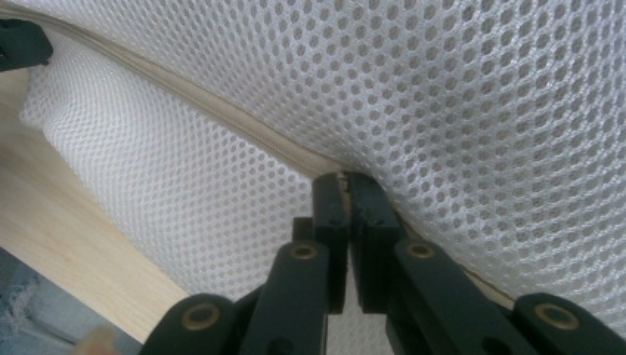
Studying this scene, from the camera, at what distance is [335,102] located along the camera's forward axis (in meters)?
0.102

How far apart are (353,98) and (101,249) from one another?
0.185m

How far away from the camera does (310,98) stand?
112 millimetres

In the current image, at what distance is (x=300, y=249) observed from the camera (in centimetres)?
7.0

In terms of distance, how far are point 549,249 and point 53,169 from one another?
0.841 ft

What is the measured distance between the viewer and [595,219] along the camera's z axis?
8.5cm

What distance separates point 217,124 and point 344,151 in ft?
0.205

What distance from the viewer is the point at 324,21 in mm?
81

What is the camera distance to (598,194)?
0.271ft

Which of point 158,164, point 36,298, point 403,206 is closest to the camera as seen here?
point 403,206

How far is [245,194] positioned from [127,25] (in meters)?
0.088

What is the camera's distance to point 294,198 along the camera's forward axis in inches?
4.53

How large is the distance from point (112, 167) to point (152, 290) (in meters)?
0.073

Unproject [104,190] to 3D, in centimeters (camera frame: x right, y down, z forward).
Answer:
(-10.6, 0.7, 16.2)

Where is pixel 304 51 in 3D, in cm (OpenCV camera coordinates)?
(-0.2, -3.4, 8.6)

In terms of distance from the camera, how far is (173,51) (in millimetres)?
130

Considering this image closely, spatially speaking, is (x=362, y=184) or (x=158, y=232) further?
(x=158, y=232)

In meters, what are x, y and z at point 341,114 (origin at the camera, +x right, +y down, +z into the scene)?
(0.010, -0.021, 0.109)

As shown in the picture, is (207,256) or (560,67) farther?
(207,256)

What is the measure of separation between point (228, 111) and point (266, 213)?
4.4 centimetres

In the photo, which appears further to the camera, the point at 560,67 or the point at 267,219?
the point at 267,219

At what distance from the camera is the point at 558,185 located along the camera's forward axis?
8.4cm

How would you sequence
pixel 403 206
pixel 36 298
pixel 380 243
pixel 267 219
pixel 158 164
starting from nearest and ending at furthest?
pixel 380 243, pixel 403 206, pixel 267 219, pixel 158 164, pixel 36 298
